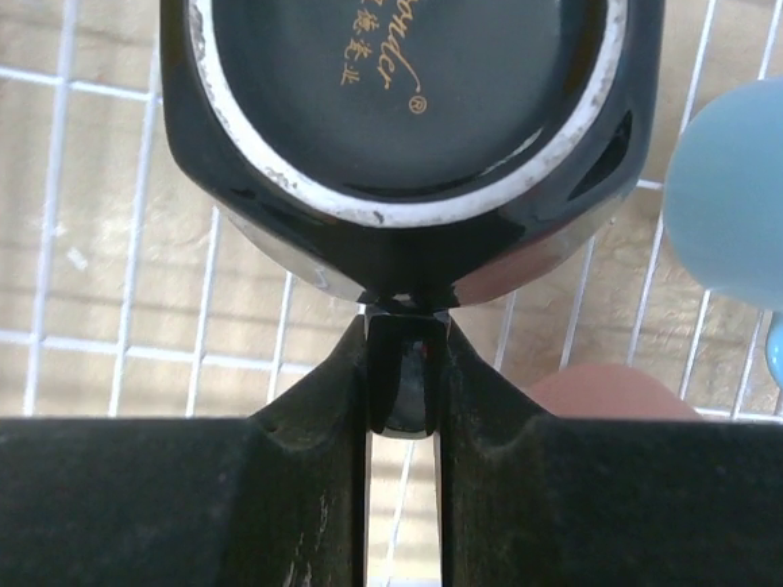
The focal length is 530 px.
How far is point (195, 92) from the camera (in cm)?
8.5
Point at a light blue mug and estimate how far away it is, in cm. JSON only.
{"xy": [749, 172], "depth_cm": 15.9}
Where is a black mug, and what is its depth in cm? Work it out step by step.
Position in the image: (417, 115)
Edge pixels: (166, 126), (651, 126)
Size in pixels = 651 - 166 = 485 px
True size: about 8.3 cm
Depth = focal length * true size / size in pixels = 530 * 8.3 / 485 = 9.1 cm
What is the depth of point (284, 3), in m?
0.088
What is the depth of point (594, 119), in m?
0.087
